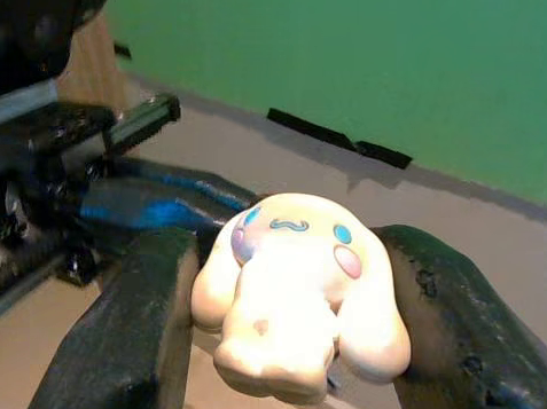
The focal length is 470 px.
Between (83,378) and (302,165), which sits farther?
(302,165)

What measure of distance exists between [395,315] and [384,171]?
425mm

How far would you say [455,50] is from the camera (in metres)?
0.379

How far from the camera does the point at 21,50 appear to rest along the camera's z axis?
13.3 centimetres

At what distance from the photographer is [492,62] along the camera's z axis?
0.369 meters

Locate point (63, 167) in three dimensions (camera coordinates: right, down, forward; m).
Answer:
(-0.065, -0.011, 0.141)

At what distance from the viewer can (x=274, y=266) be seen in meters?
0.082

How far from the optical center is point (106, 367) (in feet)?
0.196

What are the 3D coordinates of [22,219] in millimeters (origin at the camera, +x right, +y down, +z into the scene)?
(-85, 5, 153)

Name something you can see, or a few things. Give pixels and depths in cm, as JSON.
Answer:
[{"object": "cream cartoon-dog charm", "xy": [295, 292], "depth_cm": 7.9}]

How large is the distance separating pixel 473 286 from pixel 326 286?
23 millimetres

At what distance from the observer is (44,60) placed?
0.469 feet

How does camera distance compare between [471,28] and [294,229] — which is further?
[471,28]

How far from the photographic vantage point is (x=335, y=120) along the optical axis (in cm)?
48.7

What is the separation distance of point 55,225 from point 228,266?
8.6cm

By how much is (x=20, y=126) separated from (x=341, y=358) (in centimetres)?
12.1

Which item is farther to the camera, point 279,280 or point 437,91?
point 437,91

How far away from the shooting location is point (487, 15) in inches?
13.90
